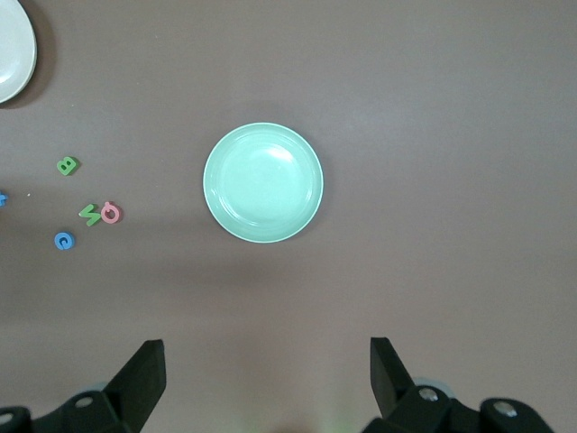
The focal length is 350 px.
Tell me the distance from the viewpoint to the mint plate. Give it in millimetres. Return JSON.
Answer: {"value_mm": 597}
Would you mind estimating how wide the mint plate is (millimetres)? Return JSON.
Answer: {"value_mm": 198}
